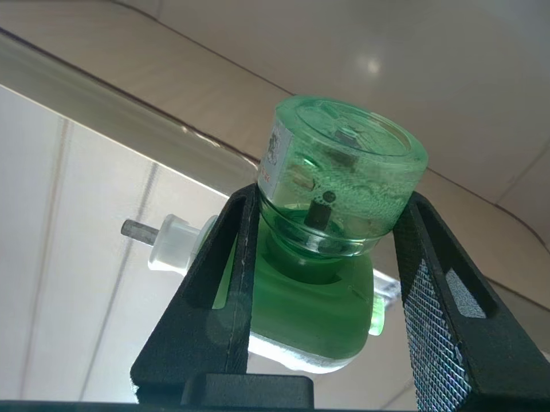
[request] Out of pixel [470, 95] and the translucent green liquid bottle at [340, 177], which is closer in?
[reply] the translucent green liquid bottle at [340, 177]
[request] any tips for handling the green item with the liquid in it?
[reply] Grip it gently but firmly and avoid squeezing hard, since it could leak.
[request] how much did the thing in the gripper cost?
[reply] can't tell from the photo
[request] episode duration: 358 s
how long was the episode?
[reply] 358 s
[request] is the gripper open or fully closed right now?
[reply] partly open, around an object
